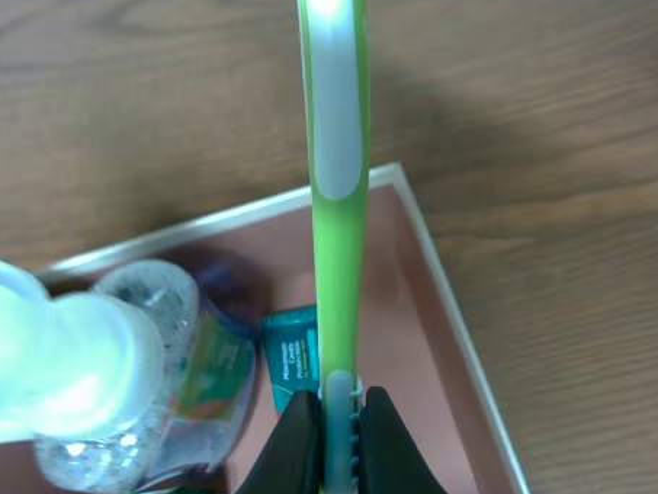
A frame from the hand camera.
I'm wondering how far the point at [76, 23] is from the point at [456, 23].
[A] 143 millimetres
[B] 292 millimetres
B
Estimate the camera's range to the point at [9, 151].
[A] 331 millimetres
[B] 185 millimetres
A
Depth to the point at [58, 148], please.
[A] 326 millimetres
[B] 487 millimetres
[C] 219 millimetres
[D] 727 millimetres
A
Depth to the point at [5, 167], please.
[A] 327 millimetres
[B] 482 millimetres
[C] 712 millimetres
A
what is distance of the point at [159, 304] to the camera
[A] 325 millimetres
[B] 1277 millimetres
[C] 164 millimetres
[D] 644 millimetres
C
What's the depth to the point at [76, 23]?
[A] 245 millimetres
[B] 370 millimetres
B
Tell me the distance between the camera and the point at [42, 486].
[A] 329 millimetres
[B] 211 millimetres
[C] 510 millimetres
B
